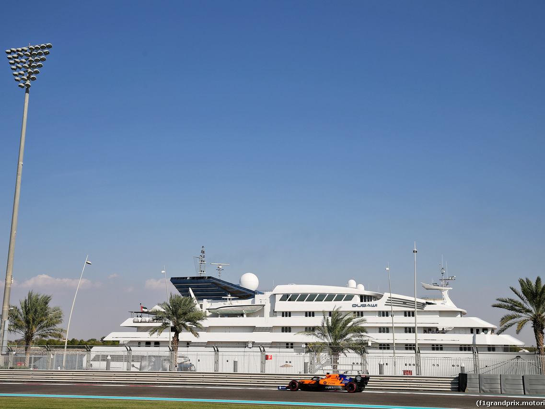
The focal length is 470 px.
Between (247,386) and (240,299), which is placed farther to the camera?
(240,299)

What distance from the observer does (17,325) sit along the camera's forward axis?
3689 centimetres

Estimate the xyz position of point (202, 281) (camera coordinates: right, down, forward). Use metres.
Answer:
(-8.24, 9.08, 55.15)

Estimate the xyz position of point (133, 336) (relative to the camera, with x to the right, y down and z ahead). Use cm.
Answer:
(-1379, 1312, 4690)

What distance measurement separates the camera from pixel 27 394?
20.0 metres

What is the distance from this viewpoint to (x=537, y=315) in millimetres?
30889

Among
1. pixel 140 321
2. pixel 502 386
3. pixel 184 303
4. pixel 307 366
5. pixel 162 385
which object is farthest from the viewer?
pixel 140 321

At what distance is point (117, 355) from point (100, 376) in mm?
1580

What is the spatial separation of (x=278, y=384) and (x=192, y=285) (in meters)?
32.7

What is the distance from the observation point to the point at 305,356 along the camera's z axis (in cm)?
2834

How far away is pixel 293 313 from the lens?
45831 millimetres

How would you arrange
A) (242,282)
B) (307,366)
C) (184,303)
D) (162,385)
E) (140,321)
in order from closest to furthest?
(162,385)
(307,366)
(184,303)
(140,321)
(242,282)

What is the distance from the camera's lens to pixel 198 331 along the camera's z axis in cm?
4643

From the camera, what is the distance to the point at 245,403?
17.2 meters

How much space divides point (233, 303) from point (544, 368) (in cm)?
3129

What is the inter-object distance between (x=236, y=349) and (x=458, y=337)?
19.6 m

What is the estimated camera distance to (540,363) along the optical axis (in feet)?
72.3

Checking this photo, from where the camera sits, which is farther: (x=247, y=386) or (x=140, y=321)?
(x=140, y=321)

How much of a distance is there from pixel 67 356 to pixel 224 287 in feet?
89.3

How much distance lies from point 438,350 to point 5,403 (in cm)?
3471

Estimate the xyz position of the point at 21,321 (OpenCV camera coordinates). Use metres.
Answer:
(-19.42, 9.13, 36.82)

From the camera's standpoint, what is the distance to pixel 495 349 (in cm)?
3951
